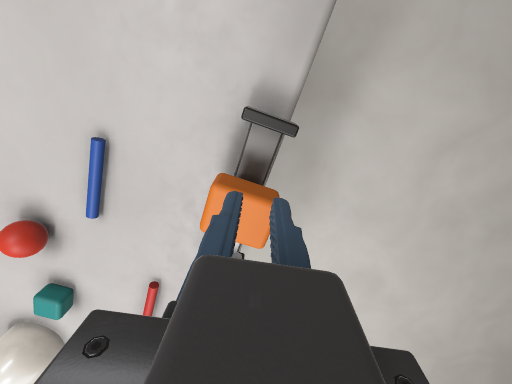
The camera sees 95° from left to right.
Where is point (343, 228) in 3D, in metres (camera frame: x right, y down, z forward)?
(0.474, 0.198, 1.277)

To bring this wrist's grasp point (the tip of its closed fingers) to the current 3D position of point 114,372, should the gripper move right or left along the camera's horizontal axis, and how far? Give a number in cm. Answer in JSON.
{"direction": "left", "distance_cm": 2.8}

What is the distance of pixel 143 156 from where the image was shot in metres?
0.352

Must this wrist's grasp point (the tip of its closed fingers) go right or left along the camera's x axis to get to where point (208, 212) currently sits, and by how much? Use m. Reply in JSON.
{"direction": "left", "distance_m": 0.055}

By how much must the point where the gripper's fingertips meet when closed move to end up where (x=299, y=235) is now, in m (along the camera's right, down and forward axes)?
(0.022, 0.013, -0.046)

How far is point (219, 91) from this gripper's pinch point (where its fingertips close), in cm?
21.1

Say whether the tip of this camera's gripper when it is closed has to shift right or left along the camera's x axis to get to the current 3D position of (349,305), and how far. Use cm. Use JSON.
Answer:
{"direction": "right", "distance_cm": 1.6}

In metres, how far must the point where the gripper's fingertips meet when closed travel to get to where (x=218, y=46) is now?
0.234

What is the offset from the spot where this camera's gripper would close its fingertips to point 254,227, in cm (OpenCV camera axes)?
(-0.2, 3.2, 10.9)

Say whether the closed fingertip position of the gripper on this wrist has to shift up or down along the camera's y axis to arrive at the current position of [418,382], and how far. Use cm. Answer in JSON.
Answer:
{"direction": "down", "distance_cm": 3.3}

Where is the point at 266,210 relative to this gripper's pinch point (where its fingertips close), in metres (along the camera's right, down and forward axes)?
(0.011, 0.011, 0.100)

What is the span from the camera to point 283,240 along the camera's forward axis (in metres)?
0.117

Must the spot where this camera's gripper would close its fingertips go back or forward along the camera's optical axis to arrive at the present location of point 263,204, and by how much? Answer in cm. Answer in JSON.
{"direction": "forward", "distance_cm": 9.8}

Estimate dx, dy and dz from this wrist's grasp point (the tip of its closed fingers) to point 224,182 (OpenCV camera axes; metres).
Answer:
(-0.037, -0.020, 0.102)

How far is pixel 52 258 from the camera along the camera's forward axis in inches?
16.96

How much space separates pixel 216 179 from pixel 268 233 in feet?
0.291

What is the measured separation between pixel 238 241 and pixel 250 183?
73mm

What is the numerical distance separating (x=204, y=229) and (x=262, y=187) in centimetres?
8.7

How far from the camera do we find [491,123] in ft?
3.447

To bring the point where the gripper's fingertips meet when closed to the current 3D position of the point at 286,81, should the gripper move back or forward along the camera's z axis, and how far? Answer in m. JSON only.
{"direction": "forward", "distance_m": 0.139}
